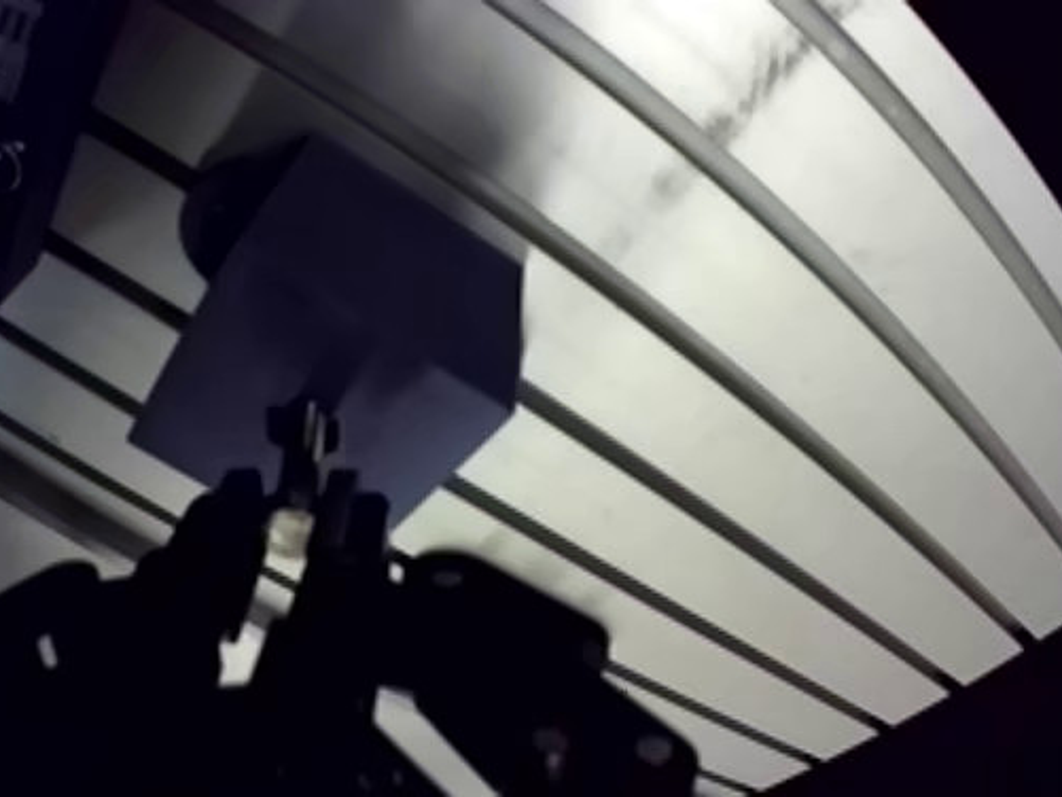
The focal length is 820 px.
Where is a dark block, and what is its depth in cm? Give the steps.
Position in the image: (361, 308)
Edges: (206, 298), (517, 372)
Apparent size = √((517 − 206)² + (372 − 298)²) = 320 px
Physical size ≈ 7.6 cm
Distance from the camera = focal length × physical size ÷ apparent size = 820 × 7.6 ÷ 320 = 19.5 cm
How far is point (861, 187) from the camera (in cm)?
20.7
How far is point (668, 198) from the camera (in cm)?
21.9
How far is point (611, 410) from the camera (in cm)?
26.9
